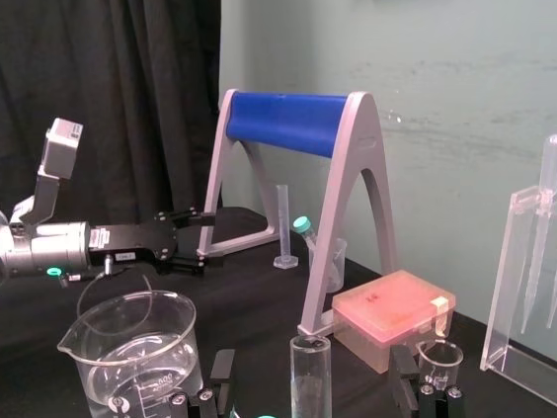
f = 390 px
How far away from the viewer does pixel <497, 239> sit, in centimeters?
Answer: 69.7 centimeters
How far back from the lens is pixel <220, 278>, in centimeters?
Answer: 60.7 centimeters
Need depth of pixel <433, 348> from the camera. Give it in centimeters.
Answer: 36.5 centimeters
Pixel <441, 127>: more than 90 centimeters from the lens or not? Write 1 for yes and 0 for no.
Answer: 0
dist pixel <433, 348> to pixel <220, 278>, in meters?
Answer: 0.342 meters
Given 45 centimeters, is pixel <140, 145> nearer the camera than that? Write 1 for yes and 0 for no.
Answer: 0
